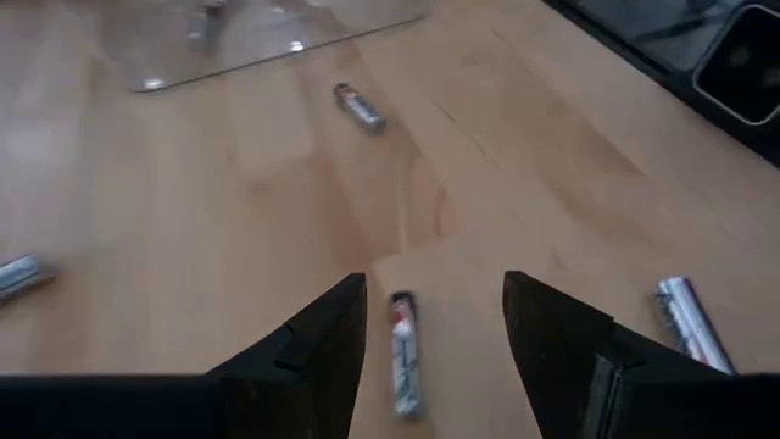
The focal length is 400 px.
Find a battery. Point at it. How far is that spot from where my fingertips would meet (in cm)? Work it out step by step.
Where the fingertips would meet: at (429, 292), depth ≈ 11.0 cm
Battery: at (402, 357), depth ≈ 13.9 cm
Ahead = object depth − fingertip depth = 13.9 − 11.0 = 2.9 cm
Right of the fingertips ≈ -0.7 cm
Down from the fingertips ≈ 2.9 cm
Distance = √(ahead² + right² + down²) = √(2.9² + (-0.7)² + 2.9²) = 4.2 cm
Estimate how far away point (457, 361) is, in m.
0.143
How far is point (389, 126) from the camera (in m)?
0.225
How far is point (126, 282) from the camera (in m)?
0.174
